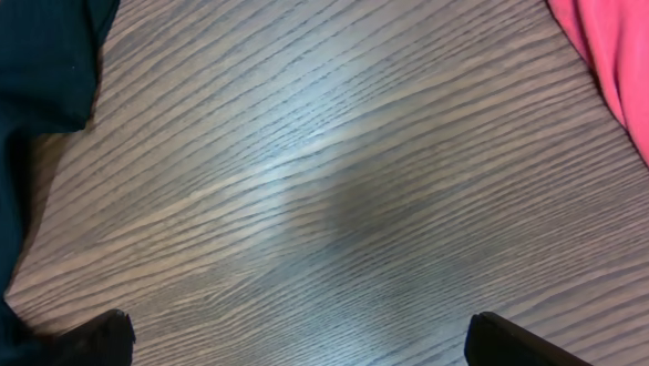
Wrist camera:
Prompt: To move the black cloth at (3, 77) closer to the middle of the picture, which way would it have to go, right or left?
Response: Right

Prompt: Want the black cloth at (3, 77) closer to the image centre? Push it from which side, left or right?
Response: Left

